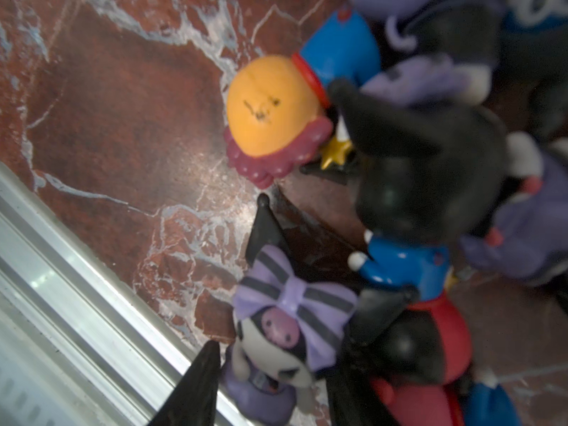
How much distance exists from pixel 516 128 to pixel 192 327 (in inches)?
5.44

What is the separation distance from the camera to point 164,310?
0.109 meters

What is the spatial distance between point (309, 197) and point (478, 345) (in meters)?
0.079

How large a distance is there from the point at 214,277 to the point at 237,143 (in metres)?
0.058

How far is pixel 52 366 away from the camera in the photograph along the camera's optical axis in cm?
12.6

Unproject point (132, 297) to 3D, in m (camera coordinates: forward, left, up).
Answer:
(0.111, 0.073, -0.038)

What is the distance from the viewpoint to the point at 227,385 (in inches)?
3.16

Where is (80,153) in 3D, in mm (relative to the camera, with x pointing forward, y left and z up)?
(100, 90, 24)

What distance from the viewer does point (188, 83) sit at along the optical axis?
0.087 meters

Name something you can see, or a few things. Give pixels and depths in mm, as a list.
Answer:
- orange-headed toy (277, 110): 60 mm
- lavender-bowed figurine (292, 309): 62 mm

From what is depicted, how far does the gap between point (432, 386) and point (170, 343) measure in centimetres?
10.7

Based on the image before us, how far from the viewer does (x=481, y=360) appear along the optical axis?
0.301 feet

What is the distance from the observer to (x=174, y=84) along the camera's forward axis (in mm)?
88

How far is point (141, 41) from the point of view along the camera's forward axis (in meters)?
0.087

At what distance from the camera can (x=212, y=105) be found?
3.45 inches

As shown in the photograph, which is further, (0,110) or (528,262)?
(0,110)

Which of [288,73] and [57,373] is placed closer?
[288,73]

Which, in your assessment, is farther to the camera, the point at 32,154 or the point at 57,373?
the point at 57,373
